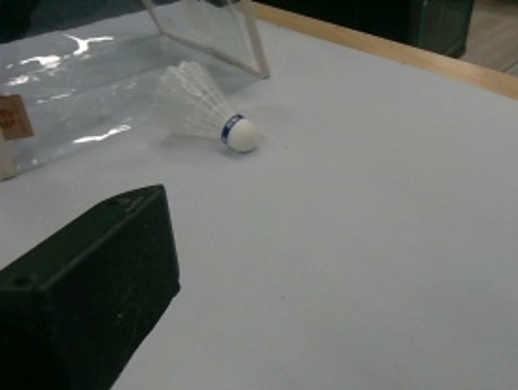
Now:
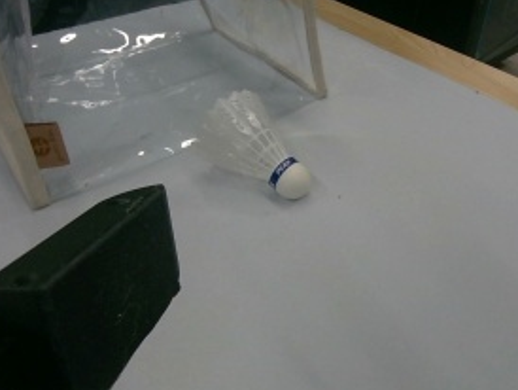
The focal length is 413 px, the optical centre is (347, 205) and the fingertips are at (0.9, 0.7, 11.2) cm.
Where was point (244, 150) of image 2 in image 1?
[196, 111]
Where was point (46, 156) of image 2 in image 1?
[11, 127]
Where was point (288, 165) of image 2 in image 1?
[236, 120]
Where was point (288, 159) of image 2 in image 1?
[236, 116]
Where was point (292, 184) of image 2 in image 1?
[242, 137]
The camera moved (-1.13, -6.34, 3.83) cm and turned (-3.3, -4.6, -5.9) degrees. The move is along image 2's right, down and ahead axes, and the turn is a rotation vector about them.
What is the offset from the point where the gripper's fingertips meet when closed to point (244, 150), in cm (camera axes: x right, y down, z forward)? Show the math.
In image 1: (196, 111)
Lens distortion: small
Corrected for the turn = (196, 111) rotated by (3.3, 4.6, 5.9) degrees = (242, 75)
Disparity in y = 75 - 150 = -75 px
Pixels from centre = 75 - 205 = -130 px
Depth = (focal length * move down - pixels from centre * move ahead) / disparity = (413 * (-6.34) - (-130) * 3.83) / (-75) = (-2618.42 - (-497.9)) / (-75) = -2120.52 / (-75) = 28.3 cm
Right of the camera = (x - centre x) * depth / focal length = (244 - 347) * 28.3 / 413 = -7.1 cm
Down from the camera = (y - centre y) * depth / focal length = (150 - 205) * 28.3 / 413 = -3.8 cm
Offset = (right, down, depth) - fingertips = (-7.1, -3.8, 28.3) - (0.9, 0.7, 11.2) = (-8.0, -4.5, 17.1) cm
Between the fingers? no
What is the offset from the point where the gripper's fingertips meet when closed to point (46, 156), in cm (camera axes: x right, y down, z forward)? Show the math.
In image 1: (11, 127)
Lens distortion: small
Corrected for the turn = (11, 127) rotated by (3.3, 4.6, 5.9) degrees = (69, 76)
Disparity in y = 76 - 156 = -80 px
Pixels from centre = 76 - 205 = -129 px
Depth = (focal length * move down - pixels from centre * move ahead) / disparity = (413 * (-6.34) - (-129) * 3.83) / (-80) = (-2618.42 - (-494.07)) / (-80) = -2124.35 / (-80) = 26.6 cm
Right of the camera ~ -19.6 cm
Down from the camera ~ -3.2 cm
Offset = (right, down, depth) - fingertips = (-19.6, -3.2, 26.6) - (0.9, 0.7, 11.2) = (-20.5, -3.9, 15.4) cm
Between the fingers? no
